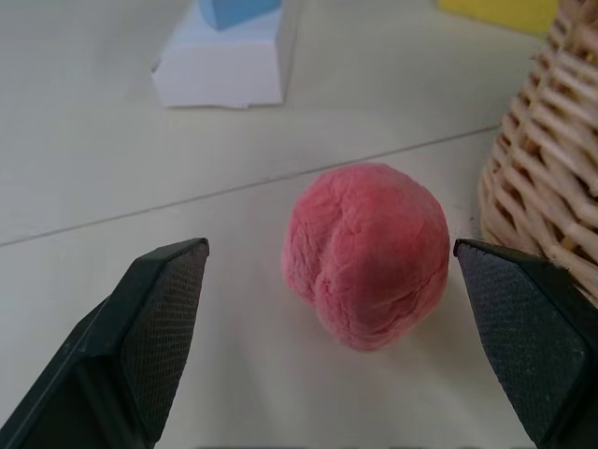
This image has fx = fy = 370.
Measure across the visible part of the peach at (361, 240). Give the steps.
True size ≈ 5.5 cm
Endpoints: (310, 184), (427, 314)
Apparent size = √((427 − 310)² + (314 − 184)²) = 175 px
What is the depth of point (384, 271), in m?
0.103
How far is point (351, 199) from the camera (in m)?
0.111
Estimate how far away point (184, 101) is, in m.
0.246
